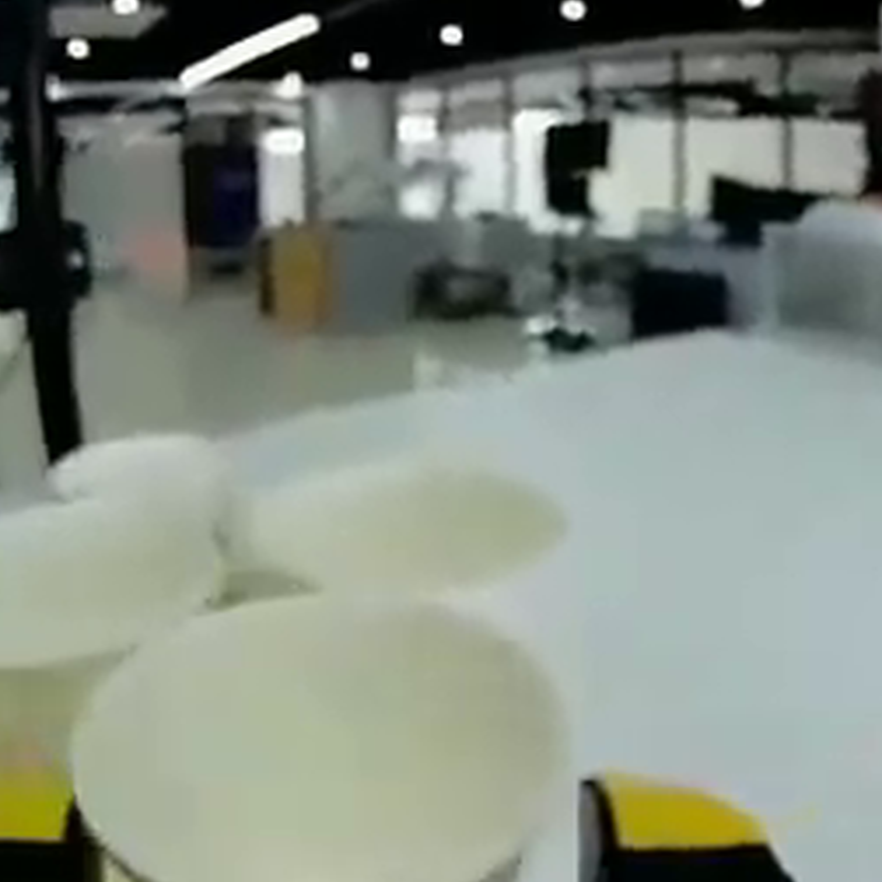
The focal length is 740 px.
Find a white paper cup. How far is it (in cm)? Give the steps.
Pixel: (411, 523)
Opposite edges: (250, 525), (565, 525)
Size in the image = 565 - 250 = 315 px
True size ≈ 7.5 cm
Distance = focal length * true size / size in the image = 740 * 7.5 / 315 = 17.6 cm
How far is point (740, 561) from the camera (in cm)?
30.5
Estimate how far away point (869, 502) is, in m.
0.36
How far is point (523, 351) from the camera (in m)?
4.39
